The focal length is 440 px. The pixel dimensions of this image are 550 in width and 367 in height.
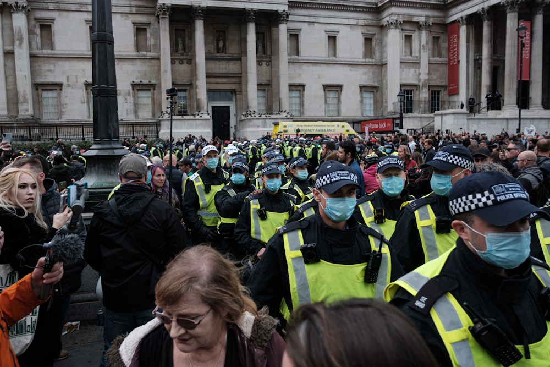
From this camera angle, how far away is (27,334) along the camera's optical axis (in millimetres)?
3496

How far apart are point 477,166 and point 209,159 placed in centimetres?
425

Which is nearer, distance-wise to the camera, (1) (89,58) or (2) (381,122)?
(2) (381,122)

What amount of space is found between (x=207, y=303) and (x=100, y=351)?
379 centimetres

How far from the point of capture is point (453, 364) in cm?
198

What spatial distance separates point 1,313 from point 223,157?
10.4 metres

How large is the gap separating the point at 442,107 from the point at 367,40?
31.3ft

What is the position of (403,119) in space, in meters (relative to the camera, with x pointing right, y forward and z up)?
(11.53, 39.09, 5.75)

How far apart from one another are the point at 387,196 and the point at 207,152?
11.5 feet

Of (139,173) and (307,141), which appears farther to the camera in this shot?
(307,141)

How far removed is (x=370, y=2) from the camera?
40375 millimetres

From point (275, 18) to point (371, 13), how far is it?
9846 millimetres

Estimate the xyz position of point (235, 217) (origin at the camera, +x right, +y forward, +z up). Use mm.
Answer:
(-596, 6535, -510)

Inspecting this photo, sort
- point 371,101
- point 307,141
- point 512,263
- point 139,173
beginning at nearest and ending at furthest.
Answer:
point 512,263 < point 139,173 < point 307,141 < point 371,101

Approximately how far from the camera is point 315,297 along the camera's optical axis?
311cm

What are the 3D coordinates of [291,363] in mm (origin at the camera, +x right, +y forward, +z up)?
(50, 1295, -534)

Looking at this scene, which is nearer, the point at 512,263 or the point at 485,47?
the point at 512,263

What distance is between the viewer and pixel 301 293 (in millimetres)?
3107

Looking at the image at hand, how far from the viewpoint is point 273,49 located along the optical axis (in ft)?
123

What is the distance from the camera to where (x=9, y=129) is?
31.5m

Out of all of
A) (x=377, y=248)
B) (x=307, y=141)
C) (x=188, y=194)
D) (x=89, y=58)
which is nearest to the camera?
(x=377, y=248)

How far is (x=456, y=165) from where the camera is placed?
4469mm

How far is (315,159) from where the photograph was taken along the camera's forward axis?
17.5 m
